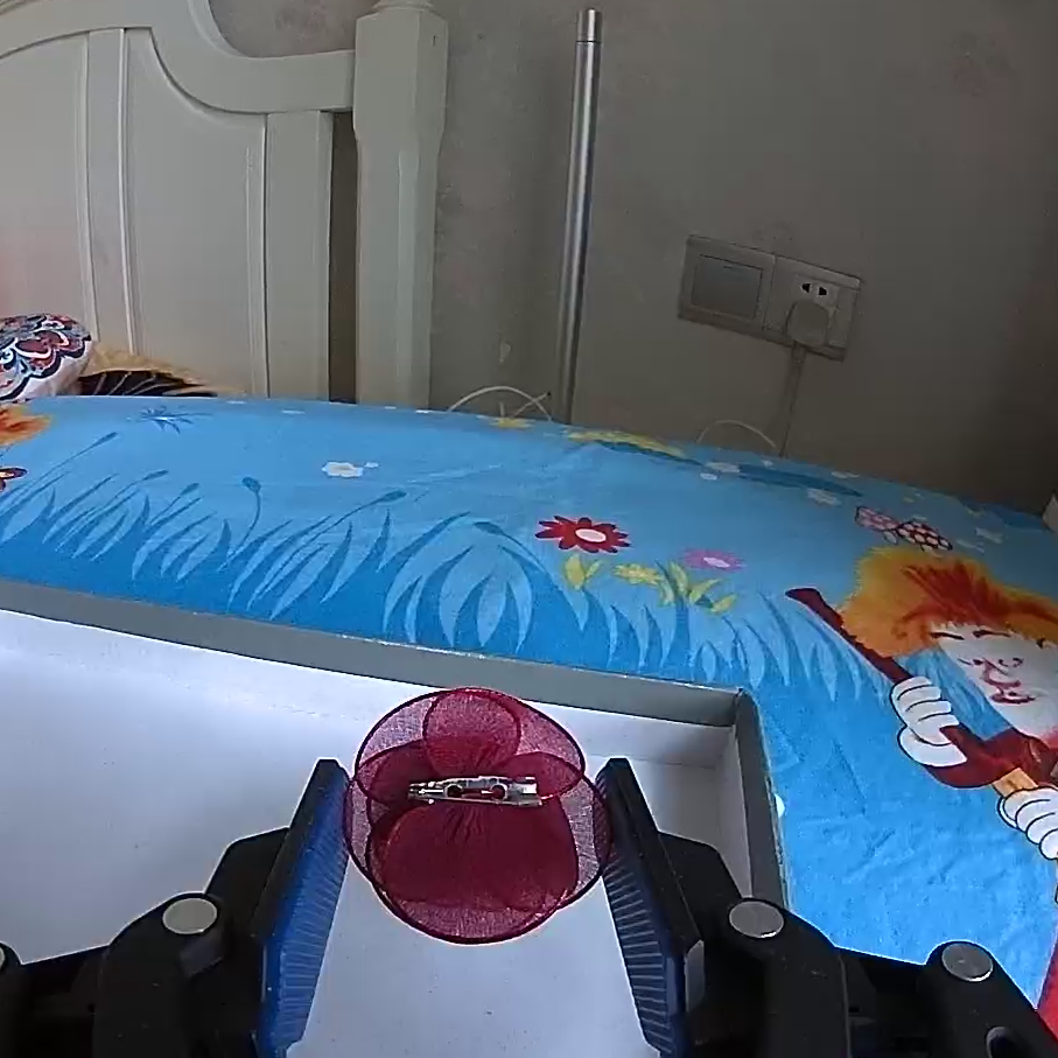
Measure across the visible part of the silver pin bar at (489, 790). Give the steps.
Physical span ≈ 1.9 cm
Endpoints: (407, 788), (539, 792)
Span in the image = √((539 - 407)² + (792 - 788)²) = 132 px
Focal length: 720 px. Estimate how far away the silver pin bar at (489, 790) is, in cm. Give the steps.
Distance from the camera = focal length · physical span / span in the image = 720 · 1.9 / 132 = 10.4 cm
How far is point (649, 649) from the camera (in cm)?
25.5
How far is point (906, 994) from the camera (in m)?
0.061
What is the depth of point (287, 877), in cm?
8.0
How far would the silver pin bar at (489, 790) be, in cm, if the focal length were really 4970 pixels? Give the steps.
Distance from the camera = focal length · physical span / span in the image = 4970 · 1.9 / 132 = 71.5 cm
